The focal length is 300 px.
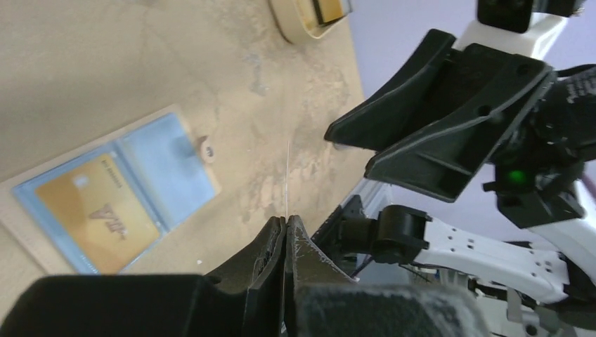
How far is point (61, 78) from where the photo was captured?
0.723 ft

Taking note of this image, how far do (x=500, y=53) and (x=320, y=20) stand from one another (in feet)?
1.208

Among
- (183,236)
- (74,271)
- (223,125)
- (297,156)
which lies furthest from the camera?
(297,156)

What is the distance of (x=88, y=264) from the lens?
0.750 ft

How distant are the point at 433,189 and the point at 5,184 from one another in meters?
0.281

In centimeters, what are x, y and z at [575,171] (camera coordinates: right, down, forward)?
(23.7, 0.0, 26.0)

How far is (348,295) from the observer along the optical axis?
32mm

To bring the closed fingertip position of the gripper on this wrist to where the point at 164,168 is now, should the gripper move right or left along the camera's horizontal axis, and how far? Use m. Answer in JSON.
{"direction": "left", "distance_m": 0.120}

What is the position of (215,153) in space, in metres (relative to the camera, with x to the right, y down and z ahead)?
(-0.097, -0.020, 0.336)

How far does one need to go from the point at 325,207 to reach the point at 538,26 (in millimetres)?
386

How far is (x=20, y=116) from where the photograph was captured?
201 mm

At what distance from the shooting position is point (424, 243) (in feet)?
1.450

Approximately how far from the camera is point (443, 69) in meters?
0.227

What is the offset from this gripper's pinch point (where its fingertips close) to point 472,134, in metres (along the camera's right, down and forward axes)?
(0.117, -0.049, 0.044)

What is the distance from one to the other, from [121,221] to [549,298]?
0.532 metres

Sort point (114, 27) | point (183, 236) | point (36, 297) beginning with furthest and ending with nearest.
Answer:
point (183, 236), point (114, 27), point (36, 297)

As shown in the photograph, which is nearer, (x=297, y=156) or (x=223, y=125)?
(x=223, y=125)

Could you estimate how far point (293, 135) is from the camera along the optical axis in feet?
1.508

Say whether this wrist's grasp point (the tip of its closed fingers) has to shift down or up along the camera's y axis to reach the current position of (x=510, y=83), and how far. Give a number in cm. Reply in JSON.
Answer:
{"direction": "up", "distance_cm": 7.7}

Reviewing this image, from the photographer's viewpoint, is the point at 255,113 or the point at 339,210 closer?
the point at 255,113

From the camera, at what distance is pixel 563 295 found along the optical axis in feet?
1.311

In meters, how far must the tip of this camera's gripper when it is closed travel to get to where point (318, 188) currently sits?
0.367

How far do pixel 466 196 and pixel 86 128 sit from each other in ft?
2.379

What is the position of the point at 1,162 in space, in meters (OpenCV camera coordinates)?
(-0.194, -0.006, 0.193)

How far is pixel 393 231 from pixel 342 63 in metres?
0.350

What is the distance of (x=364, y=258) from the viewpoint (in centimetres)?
60.4

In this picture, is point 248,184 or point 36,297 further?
point 248,184
